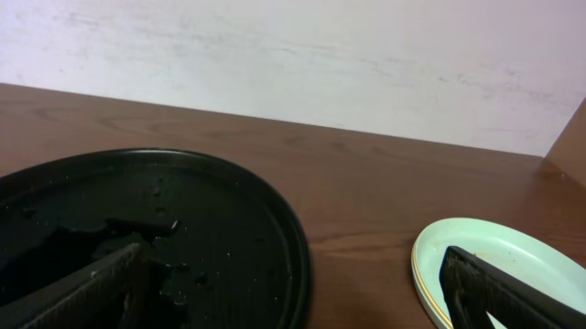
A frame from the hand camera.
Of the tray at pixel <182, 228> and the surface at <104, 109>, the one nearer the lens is the tray at pixel <182, 228>.
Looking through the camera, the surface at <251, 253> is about 30.2 centimeters away.
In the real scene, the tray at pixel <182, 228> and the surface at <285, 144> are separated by 25.1 centimeters, point to point.
